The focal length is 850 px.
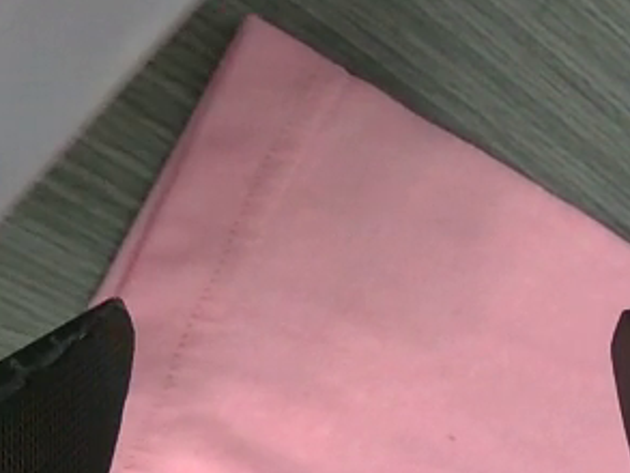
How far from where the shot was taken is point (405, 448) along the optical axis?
0.697ft

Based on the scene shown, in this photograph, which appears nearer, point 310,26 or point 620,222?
point 310,26

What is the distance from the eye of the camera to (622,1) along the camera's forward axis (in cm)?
19.7

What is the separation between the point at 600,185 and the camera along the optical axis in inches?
8.20

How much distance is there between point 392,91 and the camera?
0.188 metres

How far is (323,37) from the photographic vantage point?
18.1 centimetres

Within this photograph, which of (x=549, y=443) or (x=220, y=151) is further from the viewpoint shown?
(x=549, y=443)

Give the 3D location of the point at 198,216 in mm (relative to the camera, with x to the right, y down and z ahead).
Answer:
(-24, -4, 184)

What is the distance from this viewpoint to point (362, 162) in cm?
19.0

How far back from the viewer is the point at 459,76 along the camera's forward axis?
19.1cm

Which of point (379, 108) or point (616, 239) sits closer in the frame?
point (379, 108)

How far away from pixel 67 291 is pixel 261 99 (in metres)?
0.057

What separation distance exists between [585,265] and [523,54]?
5.8 cm

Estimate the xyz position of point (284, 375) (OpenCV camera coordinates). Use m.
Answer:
(-0.007, 0.032, 0.198)

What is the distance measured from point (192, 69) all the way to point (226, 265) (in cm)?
4.3

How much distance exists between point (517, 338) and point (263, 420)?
2.63 inches

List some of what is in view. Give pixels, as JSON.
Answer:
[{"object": "basket wall", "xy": [1, 54]}]

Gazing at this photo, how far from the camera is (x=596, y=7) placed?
0.196 meters
